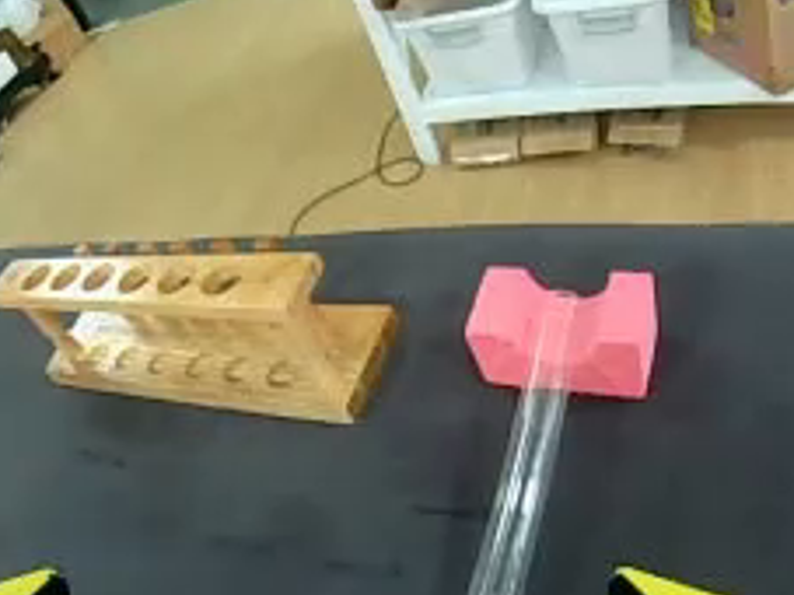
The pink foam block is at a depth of 298mm.
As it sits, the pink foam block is 40mm tall.
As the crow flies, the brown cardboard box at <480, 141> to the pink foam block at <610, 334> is 1533mm.
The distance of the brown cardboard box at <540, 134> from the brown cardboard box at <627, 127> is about 213mm.
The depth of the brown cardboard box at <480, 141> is 1753mm.
